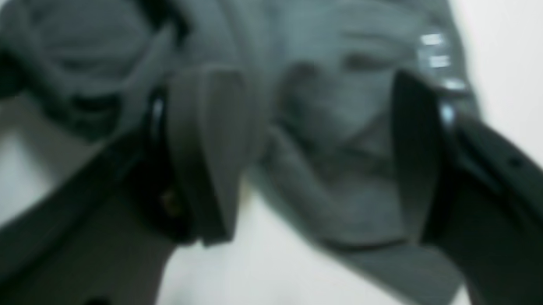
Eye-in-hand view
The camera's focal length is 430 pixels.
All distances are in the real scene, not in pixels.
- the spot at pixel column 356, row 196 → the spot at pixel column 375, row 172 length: 1.7 cm
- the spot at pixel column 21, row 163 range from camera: 22.2 cm
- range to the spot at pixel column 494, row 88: 25.3 cm
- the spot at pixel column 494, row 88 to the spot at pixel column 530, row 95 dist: 2.7 cm
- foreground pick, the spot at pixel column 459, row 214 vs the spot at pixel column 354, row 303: the spot at pixel column 459, row 214
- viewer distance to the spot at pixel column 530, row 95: 25.6 cm
